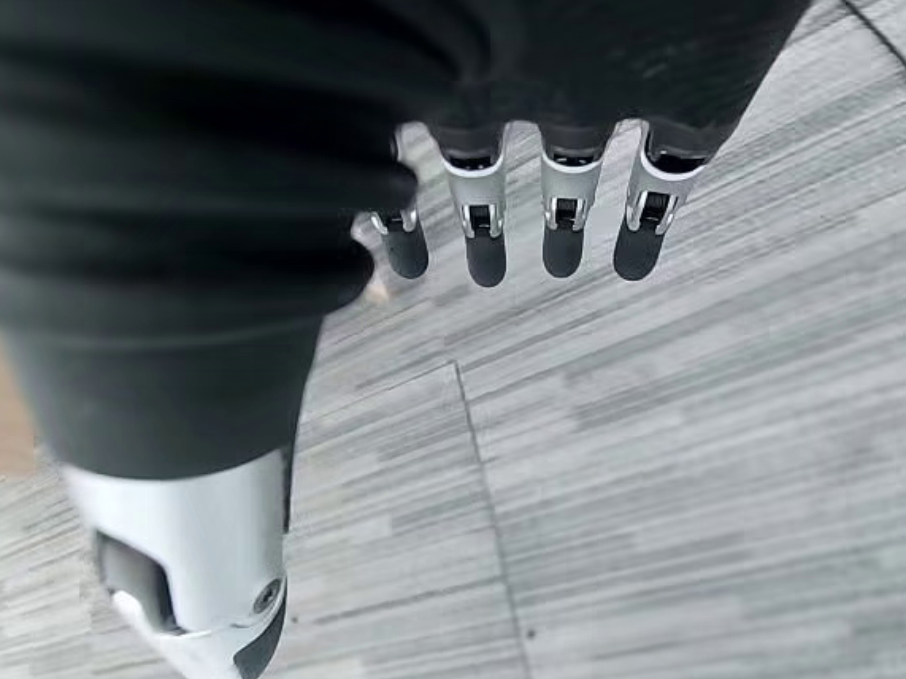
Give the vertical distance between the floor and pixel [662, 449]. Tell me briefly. It's 0 millimeters up.
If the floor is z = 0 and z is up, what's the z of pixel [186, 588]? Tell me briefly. Its height is 593 millimeters.
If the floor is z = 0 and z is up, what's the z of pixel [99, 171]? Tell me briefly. Its height is 642 millimeters.
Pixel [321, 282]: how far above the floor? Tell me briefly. It's 616 millimeters up.
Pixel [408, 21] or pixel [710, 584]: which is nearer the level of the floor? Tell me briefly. It's pixel [710, 584].
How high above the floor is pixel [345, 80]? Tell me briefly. Its height is 630 millimeters.
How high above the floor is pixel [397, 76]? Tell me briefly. It's 625 millimeters up.
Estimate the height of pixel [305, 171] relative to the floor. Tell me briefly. It's 627 millimeters up.
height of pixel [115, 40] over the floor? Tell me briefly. It's 646 millimeters up.
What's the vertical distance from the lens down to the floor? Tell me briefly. The camera is at 669 millimeters.
